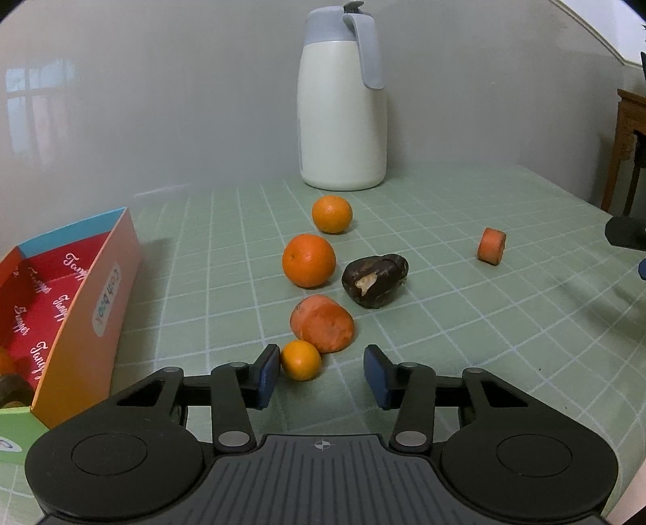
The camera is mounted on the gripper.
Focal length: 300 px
the depth at the grey handle located at (369, 54)? About 26.0 cm.
the depth at the small orange located at (300, 360)? About 15.0 cm.
the depth at the point at (532, 108)? About 51.1 cm.
the depth at the carrot slice located at (491, 245)? About 22.9 cm.
the depth at the dark brown fruit located at (374, 280)? About 18.7 cm.
